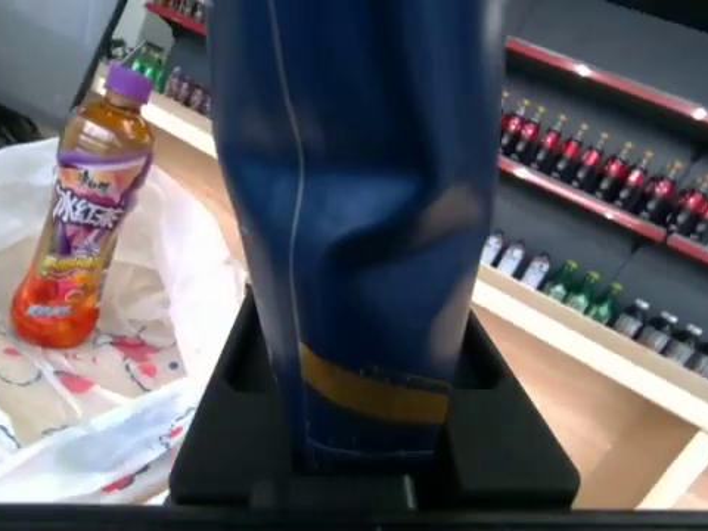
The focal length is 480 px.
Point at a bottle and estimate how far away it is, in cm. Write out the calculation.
Pixel: (103, 161)
Endpoints: (40, 345), (131, 71)
Span in pixels = sqrt((131 - 40)^2 + (345 - 71)^2) = 289 px
Real span: about 22.3 cm
Depth = focal length * real span / span in pixels = 480 * 22.3 / 289 = 37.0 cm
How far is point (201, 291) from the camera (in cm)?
42.4
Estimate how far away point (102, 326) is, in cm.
43.4
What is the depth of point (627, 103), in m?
1.729
